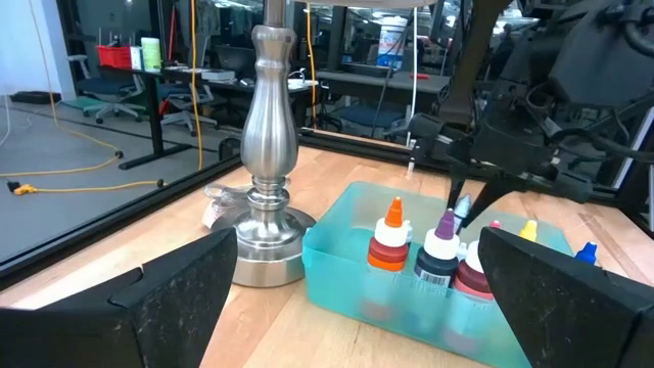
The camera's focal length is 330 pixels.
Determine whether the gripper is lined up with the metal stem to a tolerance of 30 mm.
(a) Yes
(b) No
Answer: b
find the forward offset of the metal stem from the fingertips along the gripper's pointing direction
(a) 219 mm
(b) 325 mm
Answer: a
